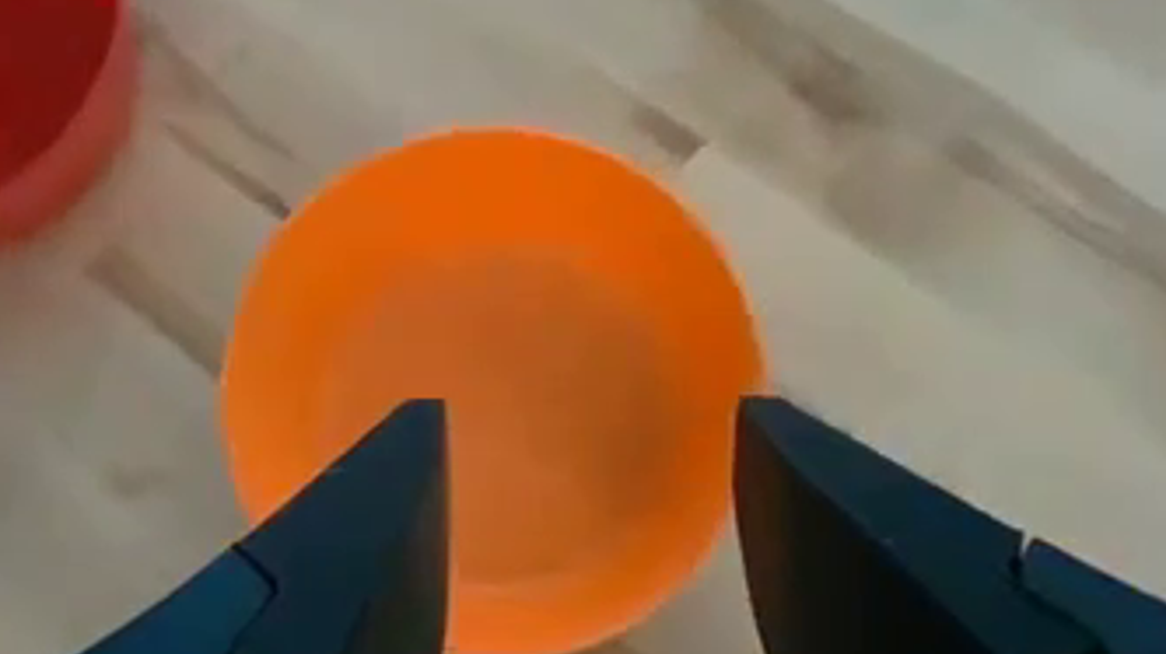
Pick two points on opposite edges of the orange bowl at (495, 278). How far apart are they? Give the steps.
Actual size ≈ 11.9 cm
Edges: (282, 232), (715, 530)
Size in pixels = sqrt((715 - 282)^2 + (530 - 232)^2) = 526 px
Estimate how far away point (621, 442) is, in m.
0.290
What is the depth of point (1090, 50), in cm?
32.0
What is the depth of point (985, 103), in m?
0.317
